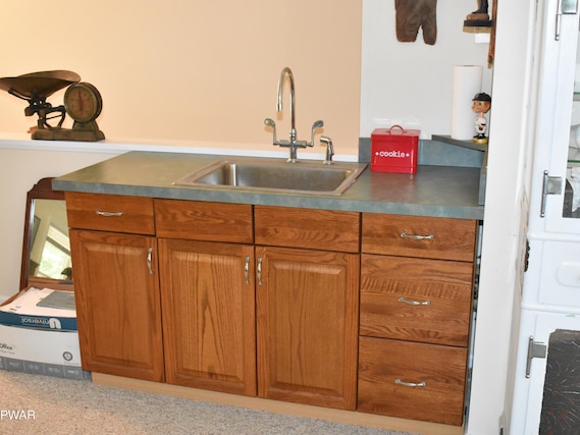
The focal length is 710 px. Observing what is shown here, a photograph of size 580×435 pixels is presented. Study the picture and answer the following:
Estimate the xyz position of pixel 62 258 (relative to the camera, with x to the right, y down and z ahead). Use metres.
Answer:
(-1.04, 0.19, 3.24)

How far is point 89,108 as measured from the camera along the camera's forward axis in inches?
123

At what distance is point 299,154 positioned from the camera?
9.61 ft

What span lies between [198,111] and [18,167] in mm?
1517

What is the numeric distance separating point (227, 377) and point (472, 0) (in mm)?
1646

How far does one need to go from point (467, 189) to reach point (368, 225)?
1.22 ft

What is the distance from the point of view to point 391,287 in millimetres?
2356

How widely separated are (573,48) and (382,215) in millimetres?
780

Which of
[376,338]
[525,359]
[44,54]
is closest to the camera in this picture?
[525,359]

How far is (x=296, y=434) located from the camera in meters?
2.52

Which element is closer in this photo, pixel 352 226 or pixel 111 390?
pixel 352 226

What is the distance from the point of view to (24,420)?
261cm

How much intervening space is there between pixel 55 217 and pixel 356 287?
1584mm

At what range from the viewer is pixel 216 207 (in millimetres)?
2457

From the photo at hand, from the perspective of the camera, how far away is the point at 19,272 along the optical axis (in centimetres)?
341

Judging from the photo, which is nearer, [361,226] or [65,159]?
[361,226]

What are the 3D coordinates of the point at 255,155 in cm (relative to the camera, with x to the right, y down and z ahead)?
(-14, -26, 298)

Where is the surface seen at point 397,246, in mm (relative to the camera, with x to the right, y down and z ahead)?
(348, 93, 2319)

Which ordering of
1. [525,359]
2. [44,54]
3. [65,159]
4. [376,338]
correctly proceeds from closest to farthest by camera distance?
[525,359], [376,338], [65,159], [44,54]

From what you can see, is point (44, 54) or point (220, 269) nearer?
point (220, 269)

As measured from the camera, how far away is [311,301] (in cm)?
244

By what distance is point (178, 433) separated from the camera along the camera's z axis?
2.53 metres

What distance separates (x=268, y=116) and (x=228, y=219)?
2.07 metres
